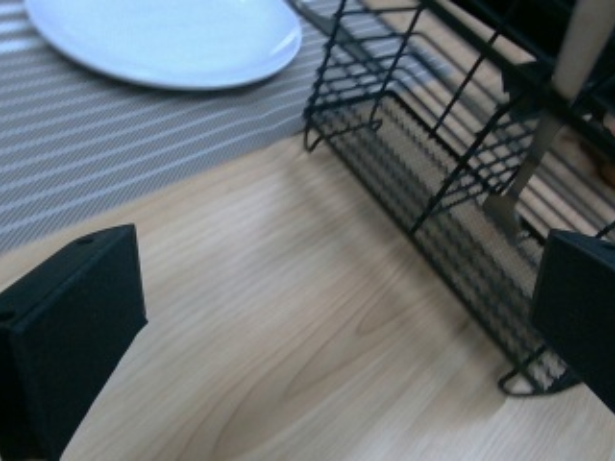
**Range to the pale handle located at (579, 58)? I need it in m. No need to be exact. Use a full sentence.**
The depth at the pale handle located at (579, 58) is 0.16 meters.

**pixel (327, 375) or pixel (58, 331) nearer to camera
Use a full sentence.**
For pixel (327, 375) versus pixel (58, 331), closer to the camera is pixel (58, 331).

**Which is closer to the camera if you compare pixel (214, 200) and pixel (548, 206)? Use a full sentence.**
Comparing pixel (214, 200) and pixel (548, 206), the smaller distance from the camera belongs to pixel (214, 200).

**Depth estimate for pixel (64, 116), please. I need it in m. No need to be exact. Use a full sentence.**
The distance from the camera to pixel (64, 116) is 0.25 meters.

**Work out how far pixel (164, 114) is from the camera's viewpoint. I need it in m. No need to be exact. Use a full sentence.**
Relative to the camera, pixel (164, 114) sits at a depth of 0.27 meters.

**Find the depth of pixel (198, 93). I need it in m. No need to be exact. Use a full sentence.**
The camera sees pixel (198, 93) at a depth of 0.29 meters.

